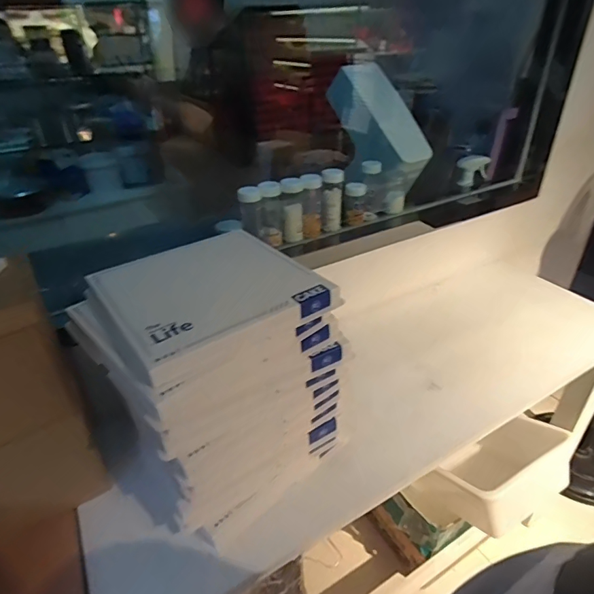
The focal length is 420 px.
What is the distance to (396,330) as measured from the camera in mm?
1238

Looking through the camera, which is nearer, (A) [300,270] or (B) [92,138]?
(A) [300,270]

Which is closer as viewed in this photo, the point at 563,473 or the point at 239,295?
the point at 239,295

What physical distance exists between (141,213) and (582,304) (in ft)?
6.30

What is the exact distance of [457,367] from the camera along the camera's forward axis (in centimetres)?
121.7

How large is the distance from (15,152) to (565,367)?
2.45m

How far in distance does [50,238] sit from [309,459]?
1885 mm

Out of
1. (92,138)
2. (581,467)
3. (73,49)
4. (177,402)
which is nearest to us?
(177,402)

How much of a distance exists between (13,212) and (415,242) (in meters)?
1.80

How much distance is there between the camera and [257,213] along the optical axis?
0.84 meters

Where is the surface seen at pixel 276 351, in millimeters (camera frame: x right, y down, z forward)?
(-28, 72, 564)

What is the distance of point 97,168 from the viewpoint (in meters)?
2.21

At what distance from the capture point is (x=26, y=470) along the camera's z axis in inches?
22.21

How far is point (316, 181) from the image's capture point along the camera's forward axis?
88.6 centimetres

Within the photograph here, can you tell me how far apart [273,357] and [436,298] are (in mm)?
745

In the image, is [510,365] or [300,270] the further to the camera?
[510,365]

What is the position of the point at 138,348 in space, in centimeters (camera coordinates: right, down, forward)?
(-18.2, 6.0, 49.0)

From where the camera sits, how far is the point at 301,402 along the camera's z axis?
625mm

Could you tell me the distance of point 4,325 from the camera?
44.9 centimetres

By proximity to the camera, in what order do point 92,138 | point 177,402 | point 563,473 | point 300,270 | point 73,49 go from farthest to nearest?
point 92,138 → point 73,49 → point 563,473 → point 300,270 → point 177,402

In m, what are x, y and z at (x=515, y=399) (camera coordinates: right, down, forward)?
(0.601, 0.283, 1.166)

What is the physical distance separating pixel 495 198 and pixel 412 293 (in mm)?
406

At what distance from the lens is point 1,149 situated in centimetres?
205.1
